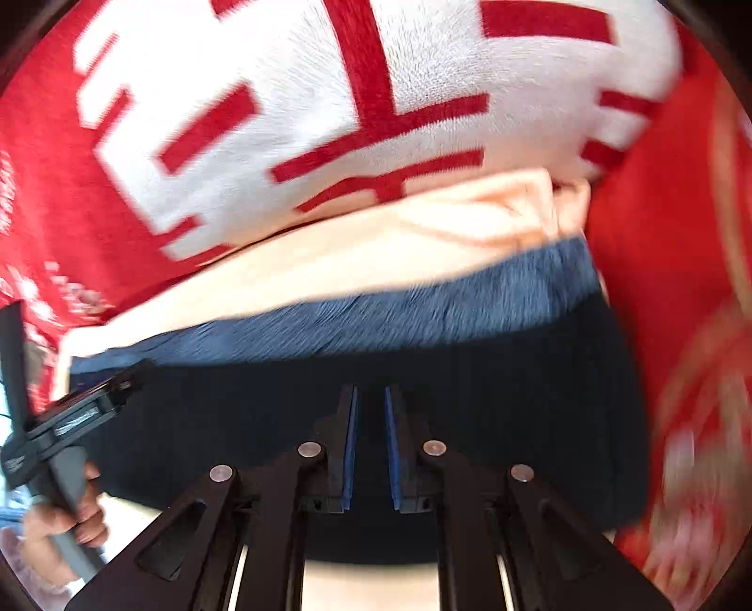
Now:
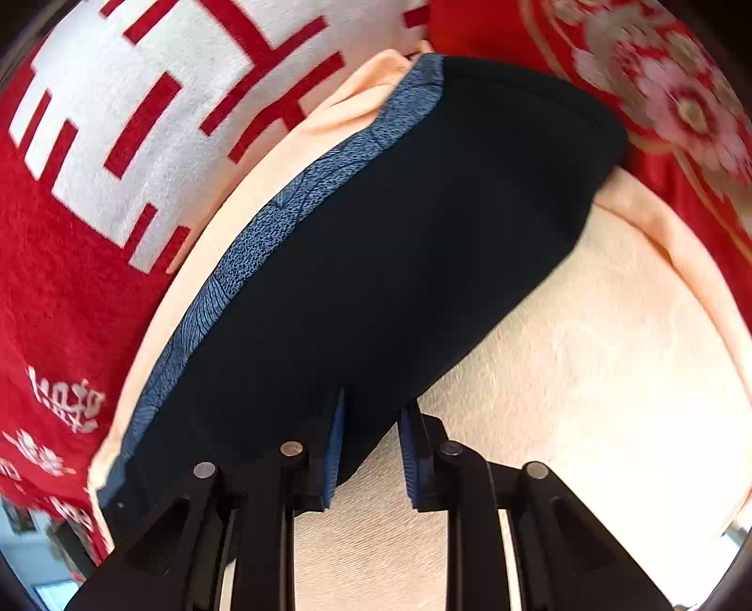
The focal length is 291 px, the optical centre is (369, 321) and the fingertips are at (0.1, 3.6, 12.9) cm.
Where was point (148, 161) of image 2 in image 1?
[203, 175]
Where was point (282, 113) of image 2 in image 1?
[377, 186]
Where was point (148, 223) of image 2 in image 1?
[192, 228]
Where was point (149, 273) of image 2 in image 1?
[180, 261]
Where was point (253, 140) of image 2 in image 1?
[330, 199]
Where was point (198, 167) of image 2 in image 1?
[257, 206]
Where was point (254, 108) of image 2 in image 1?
[342, 173]
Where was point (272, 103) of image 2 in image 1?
[367, 175]
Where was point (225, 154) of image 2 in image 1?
[292, 205]
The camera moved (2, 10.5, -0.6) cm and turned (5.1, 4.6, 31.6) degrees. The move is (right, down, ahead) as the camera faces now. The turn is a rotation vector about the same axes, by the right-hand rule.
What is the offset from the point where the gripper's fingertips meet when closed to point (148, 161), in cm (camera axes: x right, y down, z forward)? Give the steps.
In image 1: (203, 175)
Lens distortion: too large to triangulate
Depth ~ 13.5 cm
Right of the camera ~ -15.5 cm
Down from the camera ~ -11.2 cm
From the fingertips = (right, down, depth) - fingertips = (-15.5, -11.2, 13.5) - (0.1, 3.6, 12.9) = (-15.6, -14.8, 0.6) cm
Between the fingers? no
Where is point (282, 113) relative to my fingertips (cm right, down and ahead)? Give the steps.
In image 1: (377, 186)
Lens distortion: too large to triangulate
Depth ~ 17.4 cm
Right of the camera ~ -6.7 cm
Down from the camera ~ -16.0 cm
From the fingertips = (right, down, depth) - fingertips = (-6.7, -16.0, 17.4) - (0.1, 3.6, 12.9) = (-6.8, -19.6, 4.5) cm
Between the fingers? no
